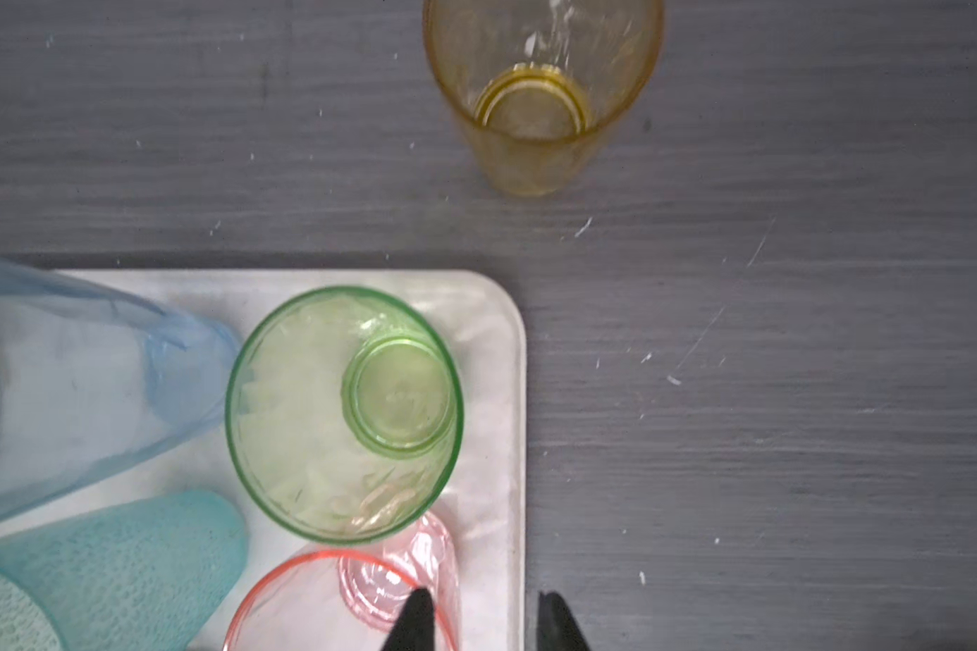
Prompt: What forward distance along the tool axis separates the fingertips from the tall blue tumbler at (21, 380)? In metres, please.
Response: approx. 0.048 meters

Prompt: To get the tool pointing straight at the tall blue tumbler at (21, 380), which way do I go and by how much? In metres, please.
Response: 0.132 meters left, 0.021 meters up

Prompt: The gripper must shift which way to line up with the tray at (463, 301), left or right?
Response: left

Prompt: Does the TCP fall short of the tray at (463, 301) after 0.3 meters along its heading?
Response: no

